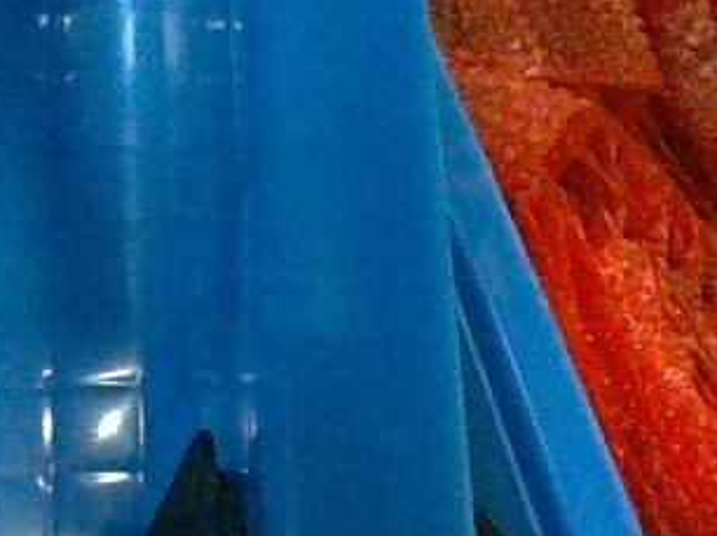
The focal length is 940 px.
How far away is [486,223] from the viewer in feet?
0.755

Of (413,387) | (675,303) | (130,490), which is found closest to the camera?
(413,387)

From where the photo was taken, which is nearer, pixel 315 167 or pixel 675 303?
pixel 315 167

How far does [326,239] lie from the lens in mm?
75

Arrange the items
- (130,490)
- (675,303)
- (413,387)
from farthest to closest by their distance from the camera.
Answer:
1. (675,303)
2. (130,490)
3. (413,387)

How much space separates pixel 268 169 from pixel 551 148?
29.9 centimetres

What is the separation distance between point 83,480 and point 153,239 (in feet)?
0.186

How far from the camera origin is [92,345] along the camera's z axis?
8.41 inches

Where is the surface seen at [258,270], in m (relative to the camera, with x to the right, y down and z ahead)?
(-0.008, 0.000, 0.075)

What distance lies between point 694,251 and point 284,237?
32.7cm

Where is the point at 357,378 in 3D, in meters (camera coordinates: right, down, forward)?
(0.000, 0.008, 0.074)

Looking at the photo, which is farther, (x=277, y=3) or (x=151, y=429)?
(x=151, y=429)

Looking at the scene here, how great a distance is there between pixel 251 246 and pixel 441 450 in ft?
0.073

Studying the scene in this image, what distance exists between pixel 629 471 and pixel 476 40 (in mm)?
196

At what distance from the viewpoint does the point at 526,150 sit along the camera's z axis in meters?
0.352

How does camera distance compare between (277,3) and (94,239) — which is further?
(94,239)

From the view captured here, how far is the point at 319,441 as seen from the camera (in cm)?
7.2

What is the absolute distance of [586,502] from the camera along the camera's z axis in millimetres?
203

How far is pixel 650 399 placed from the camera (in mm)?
295

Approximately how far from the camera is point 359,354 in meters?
0.074

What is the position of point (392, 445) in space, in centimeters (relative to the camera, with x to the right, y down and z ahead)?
(0.2, 1.4, 7.6)

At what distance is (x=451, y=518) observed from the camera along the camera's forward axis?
0.248ft

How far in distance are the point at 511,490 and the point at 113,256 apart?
104mm
